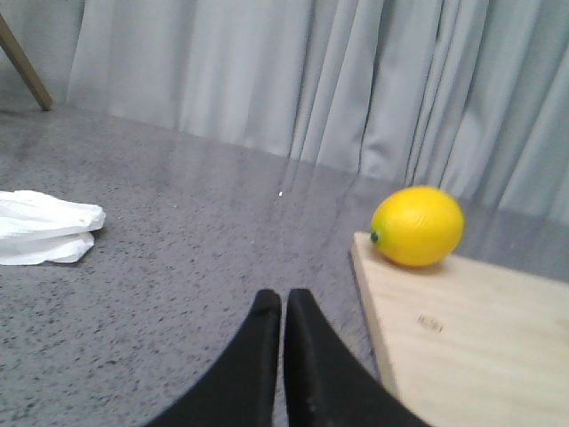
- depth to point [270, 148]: 769 millimetres
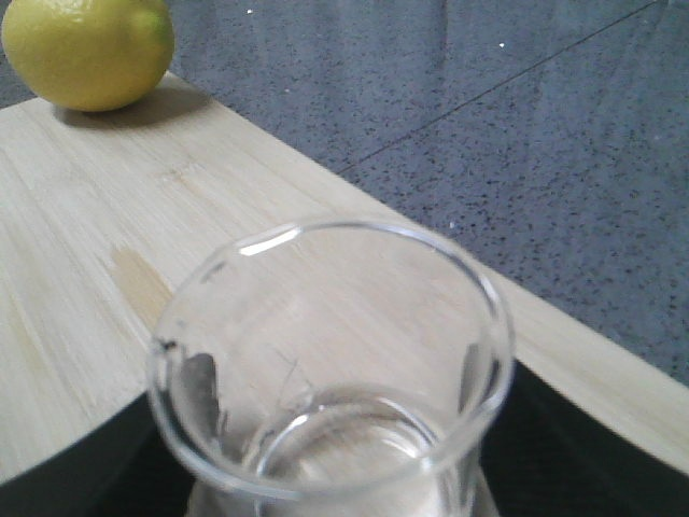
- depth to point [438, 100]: 298 millimetres
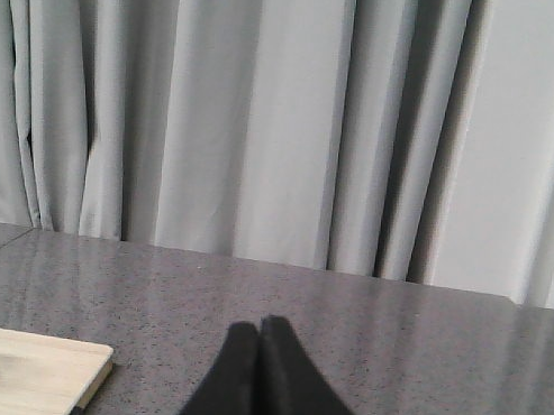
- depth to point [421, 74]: 743 millimetres
